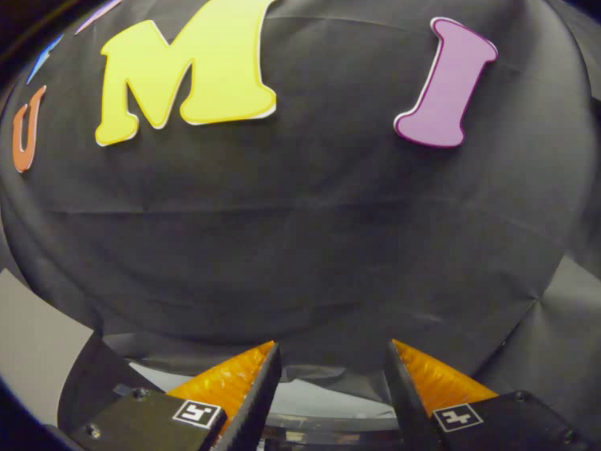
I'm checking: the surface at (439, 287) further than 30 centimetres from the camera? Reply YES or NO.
YES
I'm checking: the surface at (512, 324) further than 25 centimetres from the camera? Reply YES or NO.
YES
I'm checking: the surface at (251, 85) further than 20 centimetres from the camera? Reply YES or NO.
YES
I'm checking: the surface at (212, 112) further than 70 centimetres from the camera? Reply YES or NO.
NO
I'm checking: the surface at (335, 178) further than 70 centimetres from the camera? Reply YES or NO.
NO
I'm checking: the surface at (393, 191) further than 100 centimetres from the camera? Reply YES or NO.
NO
